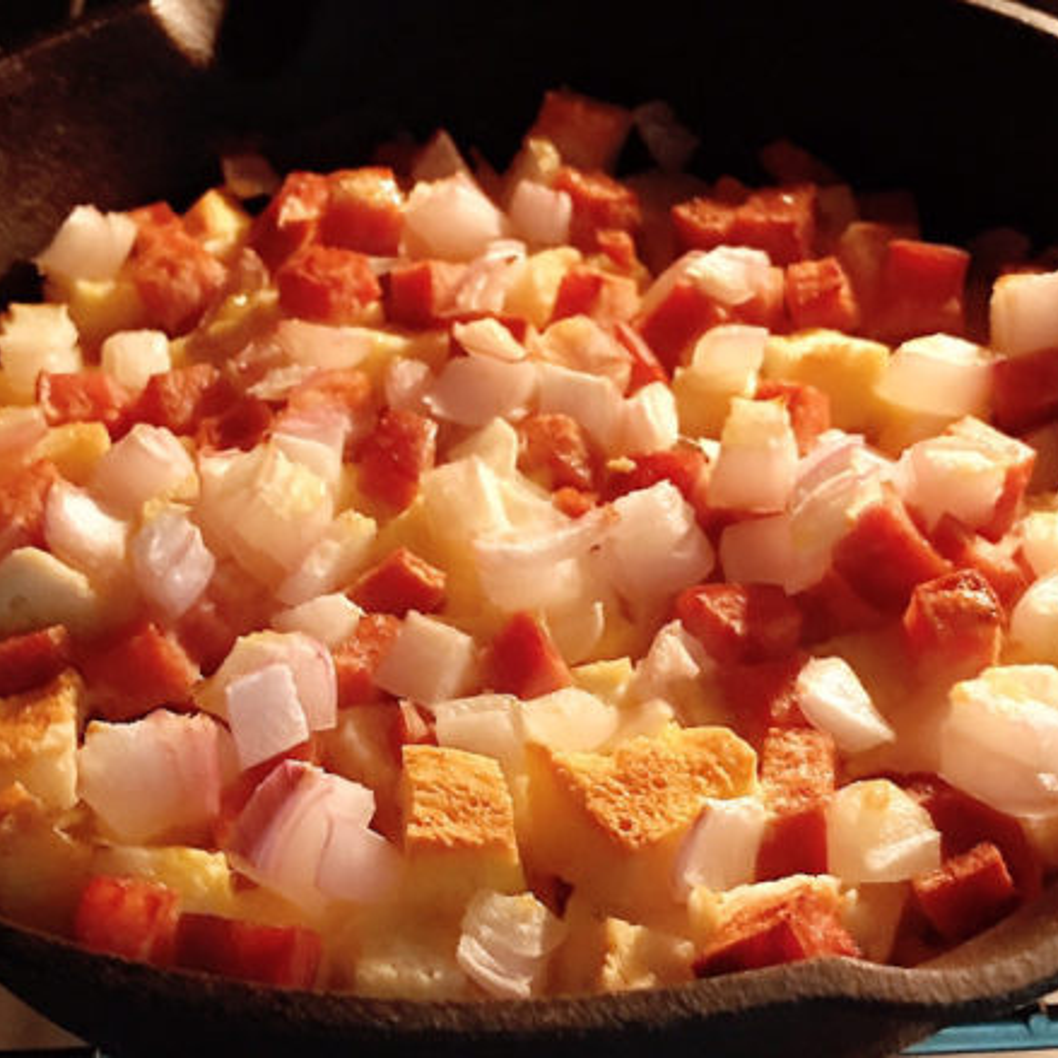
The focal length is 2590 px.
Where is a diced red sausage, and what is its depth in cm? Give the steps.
Location: (774, 936)
Opposite edges: (692, 960), (839, 921)
Size in the image = sqrt((839 - 692)^2 + (960 - 921)^2) = 152 px
Real size ≈ 2.0 cm
Depth = focal length * real size / size in the image = 2590 * 2.0 / 152 = 34.1 cm
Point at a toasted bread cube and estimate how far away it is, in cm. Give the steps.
Location: (630, 810)
Opposite edges: (533, 868), (745, 743)
Size in the image = sqrt((745 - 533)^2 + (868 - 743)^2) = 246 px
Real size ≈ 3.5 cm
Depth = focal length * real size / size in the image = 2590 * 3.5 / 246 = 36.8 cm
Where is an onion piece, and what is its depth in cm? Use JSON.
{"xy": [1023, 743], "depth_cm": 36.6}
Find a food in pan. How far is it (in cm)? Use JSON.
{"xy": [519, 574], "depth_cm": 40.3}
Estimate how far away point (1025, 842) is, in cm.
37.0
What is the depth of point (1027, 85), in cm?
45.8
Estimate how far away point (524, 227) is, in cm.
47.9
